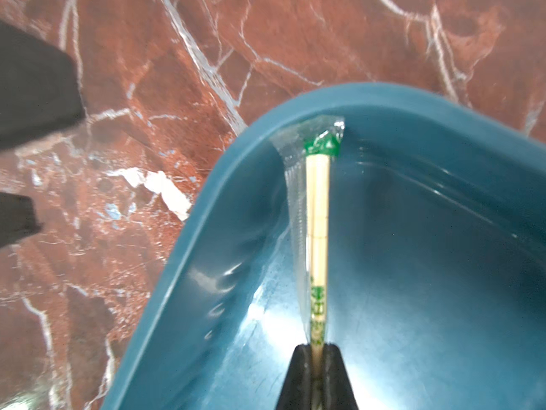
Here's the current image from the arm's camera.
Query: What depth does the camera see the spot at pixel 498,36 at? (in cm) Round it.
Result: around 11 centimeters
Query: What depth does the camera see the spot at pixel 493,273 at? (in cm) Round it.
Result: around 11 centimeters
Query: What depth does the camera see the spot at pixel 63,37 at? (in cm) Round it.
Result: around 18 centimeters
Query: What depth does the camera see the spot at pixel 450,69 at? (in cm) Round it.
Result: around 11 centimeters
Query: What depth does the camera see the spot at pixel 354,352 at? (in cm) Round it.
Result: around 13 centimeters
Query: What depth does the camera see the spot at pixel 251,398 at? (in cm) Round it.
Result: around 15 centimeters
